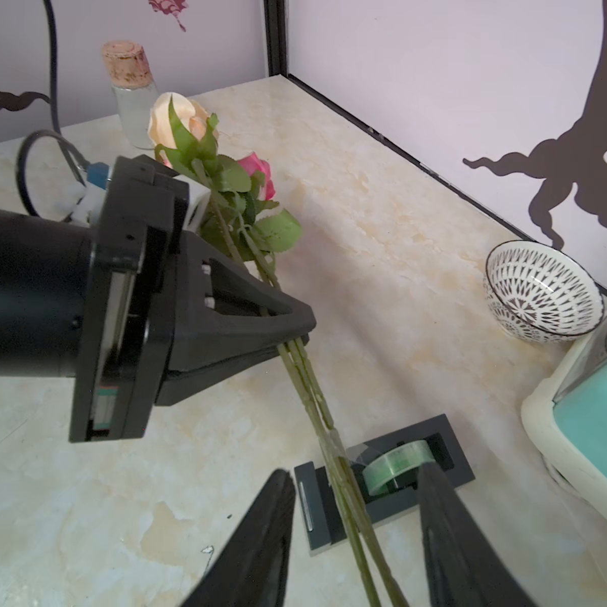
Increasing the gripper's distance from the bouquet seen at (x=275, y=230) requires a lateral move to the right.
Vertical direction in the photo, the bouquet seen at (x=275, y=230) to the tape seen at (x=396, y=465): down.
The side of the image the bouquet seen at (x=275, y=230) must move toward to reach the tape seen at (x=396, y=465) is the right.
